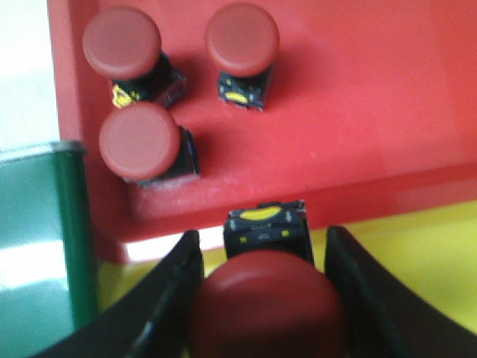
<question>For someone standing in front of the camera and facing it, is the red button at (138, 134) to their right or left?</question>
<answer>right</answer>
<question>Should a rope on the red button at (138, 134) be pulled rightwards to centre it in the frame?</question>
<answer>yes</answer>
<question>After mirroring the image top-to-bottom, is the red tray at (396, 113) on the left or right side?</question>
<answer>right</answer>
